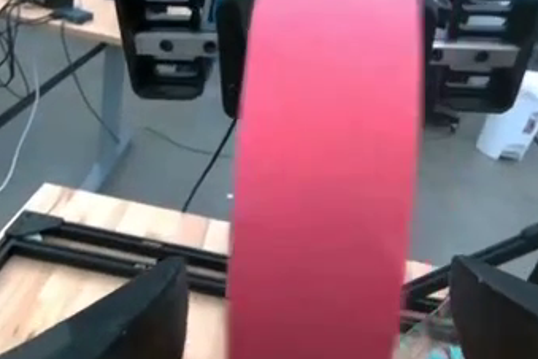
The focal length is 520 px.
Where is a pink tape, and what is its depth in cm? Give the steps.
Pixel: (330, 100)
Edges: (235, 184), (411, 200)
Apparent size = √((411 - 235)² + (200 - 184)²) = 177 px
Real size ≈ 2.3 cm
Distance = focal length · real size / apparent size = 520 · 2.3 / 177 = 6.8 cm
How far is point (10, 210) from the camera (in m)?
2.093
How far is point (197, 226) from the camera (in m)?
0.859
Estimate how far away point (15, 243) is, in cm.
70.7
